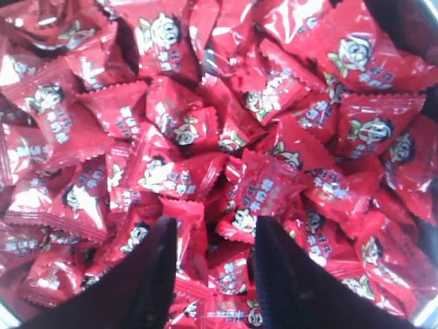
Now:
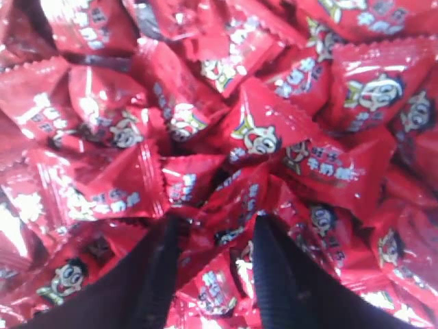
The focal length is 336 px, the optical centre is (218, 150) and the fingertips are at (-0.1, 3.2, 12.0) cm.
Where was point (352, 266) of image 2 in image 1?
[335, 257]
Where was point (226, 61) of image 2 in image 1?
[265, 99]
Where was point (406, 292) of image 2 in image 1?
[383, 287]
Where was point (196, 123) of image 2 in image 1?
[239, 141]
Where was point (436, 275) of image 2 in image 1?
[407, 273]
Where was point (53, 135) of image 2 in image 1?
[129, 138]
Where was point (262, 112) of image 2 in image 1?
[292, 141]
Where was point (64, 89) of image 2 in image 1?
[142, 105]
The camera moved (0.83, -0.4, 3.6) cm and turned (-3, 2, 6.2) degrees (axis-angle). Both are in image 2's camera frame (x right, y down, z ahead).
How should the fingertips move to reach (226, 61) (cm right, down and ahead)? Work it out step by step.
In image 1: (265, 99)
Lens distortion: small, but the shift is too small to rely on once the turn is undone
Depth by eye ~ 10.1 cm
Right of the camera = (x - centre x) * depth / focal length = (226 - 218) * 10.1 / 336 = 0.2 cm
Down from the camera = (y - centre y) * depth / focal length = (61 - 150) * 10.1 / 336 = -2.7 cm
Offset = (right, down, depth) - fingertips = (0.2, -2.7, 10.1) - (-0.1, 3.2, 12.0) = (0.3, -5.9, -1.9) cm
Would the fingertips close on that exact spot? no
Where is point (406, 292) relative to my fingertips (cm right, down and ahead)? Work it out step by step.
In image 1: (383, 287)
Lens distortion: small
Without the rotation = (383, 287) rotated by (3, -2, -6.2) degrees = (378, 248)
Shift in y = 248 - 292 = -44 px
Pixels from centre = 248 - 150 = 98 px
Depth = (focal length * move down - pixels from centre * move ahead) / shift = (336 * (-0.4) - 98 * 3.6) / (-44) = (-134.4 - 352.8) / (-44) = -487.2 / (-44) = 11.1 cm
Right of the camera = (x - centre x) * depth / focal length = (406 - 218) * 11.1 / 336 = 6.2 cm
Down from the camera = (y - centre y) * depth / focal length = (292 - 150) * 11.1 / 336 = 4.7 cm
Offset = (right, down, depth) - fingertips = (6.2, 4.7, 11.1) - (-0.1, 3.2, 12.0) = (6.3, 1.5, -0.9) cm
Would the fingertips close on that exact spot? no
